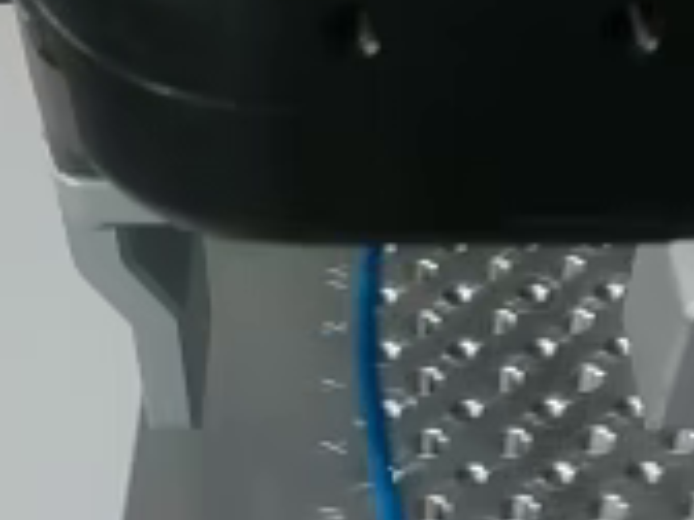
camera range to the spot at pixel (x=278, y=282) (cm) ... 34.3
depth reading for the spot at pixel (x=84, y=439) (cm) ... 32.4
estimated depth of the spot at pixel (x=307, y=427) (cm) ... 30.6
